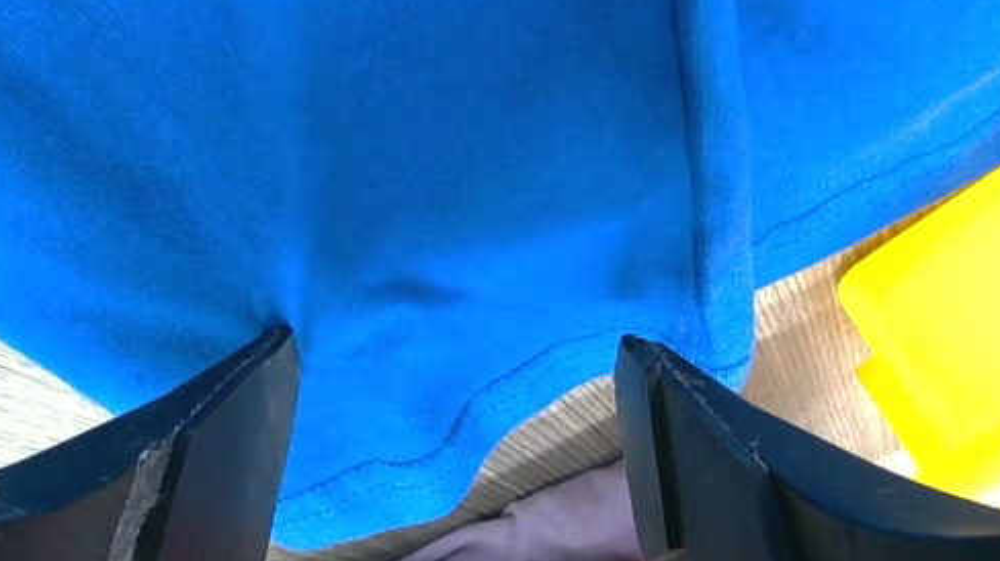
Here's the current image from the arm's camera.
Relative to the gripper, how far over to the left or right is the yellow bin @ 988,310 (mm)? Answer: Looks like 110 millimetres right.
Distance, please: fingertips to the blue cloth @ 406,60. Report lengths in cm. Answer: 5.9 centimetres, roughly.
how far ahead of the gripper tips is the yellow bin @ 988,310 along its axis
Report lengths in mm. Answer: Close to 15 millimetres.
